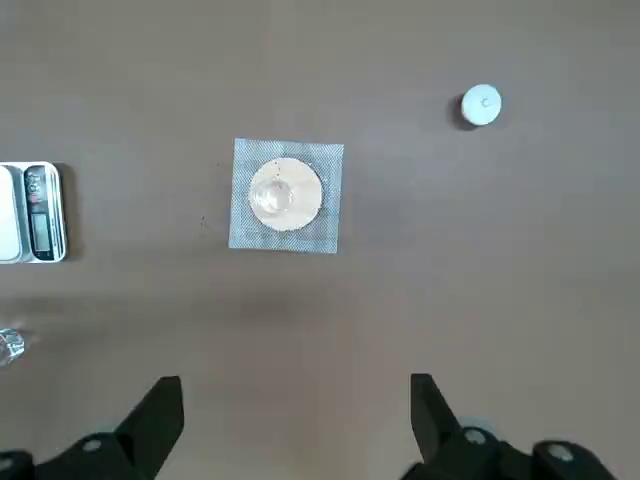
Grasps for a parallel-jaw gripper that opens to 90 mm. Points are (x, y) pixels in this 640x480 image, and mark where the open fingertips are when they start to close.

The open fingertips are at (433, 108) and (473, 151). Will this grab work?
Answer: No

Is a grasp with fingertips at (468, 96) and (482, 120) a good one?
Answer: No

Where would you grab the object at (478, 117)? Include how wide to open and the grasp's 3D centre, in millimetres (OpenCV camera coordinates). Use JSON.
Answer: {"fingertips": [[462, 86], [488, 130]], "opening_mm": 71, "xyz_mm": [215, -186, 537]}

